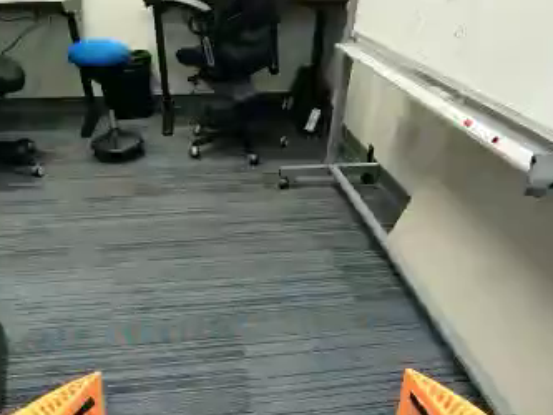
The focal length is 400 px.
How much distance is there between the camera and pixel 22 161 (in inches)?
87.55

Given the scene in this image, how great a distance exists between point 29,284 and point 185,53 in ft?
5.148

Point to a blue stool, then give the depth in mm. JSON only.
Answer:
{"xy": [100, 52], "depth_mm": 2116}

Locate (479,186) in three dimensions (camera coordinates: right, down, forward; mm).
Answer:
(620, -54, 1314)

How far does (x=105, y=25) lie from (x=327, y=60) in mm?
1583

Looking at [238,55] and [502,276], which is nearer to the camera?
[502,276]

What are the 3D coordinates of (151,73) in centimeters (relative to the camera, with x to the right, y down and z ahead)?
(-95.4, -98.8, 319.6)

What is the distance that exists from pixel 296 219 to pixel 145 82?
177.5 centimetres

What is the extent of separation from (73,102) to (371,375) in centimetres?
305.7

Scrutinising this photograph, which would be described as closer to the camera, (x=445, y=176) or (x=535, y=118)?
(x=535, y=118)

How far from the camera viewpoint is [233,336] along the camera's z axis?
1.262 meters

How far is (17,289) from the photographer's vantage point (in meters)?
1.377

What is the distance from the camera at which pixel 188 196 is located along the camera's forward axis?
6.835 feet

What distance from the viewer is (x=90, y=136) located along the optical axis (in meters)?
2.714

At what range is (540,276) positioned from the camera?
1.054 metres

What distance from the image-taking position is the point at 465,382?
1180 millimetres

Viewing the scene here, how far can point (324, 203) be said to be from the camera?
209.6cm
